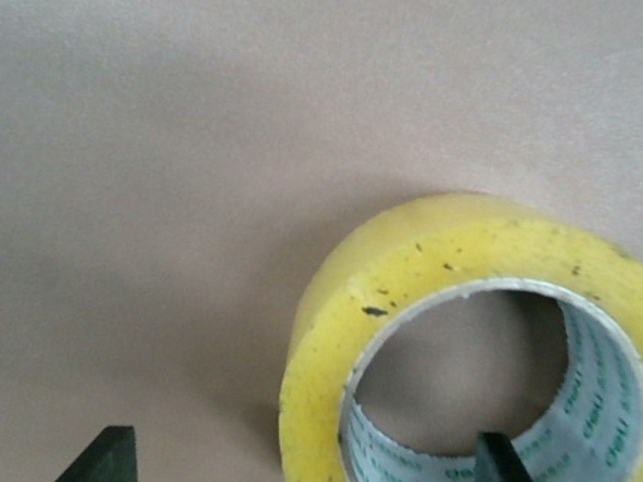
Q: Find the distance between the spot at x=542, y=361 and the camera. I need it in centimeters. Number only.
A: 19.1
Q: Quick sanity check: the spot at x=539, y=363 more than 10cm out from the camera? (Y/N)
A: Y
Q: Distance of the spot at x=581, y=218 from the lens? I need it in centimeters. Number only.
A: 18.1
